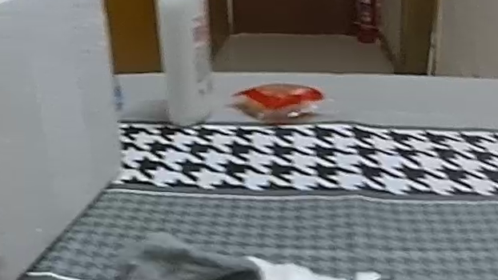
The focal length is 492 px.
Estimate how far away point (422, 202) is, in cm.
31.9
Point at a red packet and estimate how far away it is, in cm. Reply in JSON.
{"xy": [280, 101], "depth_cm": 45.5}
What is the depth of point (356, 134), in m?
0.424
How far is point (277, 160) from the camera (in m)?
0.396
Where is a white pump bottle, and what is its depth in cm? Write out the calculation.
Pixel: (183, 37)
Edge pixels: (156, 22), (209, 18)
Span in the image = sqrt((209 - 156)^2 + (22 - 18)^2) = 53 px
Actual span ≈ 5.0 cm
Distance from the camera = focal length * actual span / span in the image = 492 * 5.0 / 53 = 46.4 cm
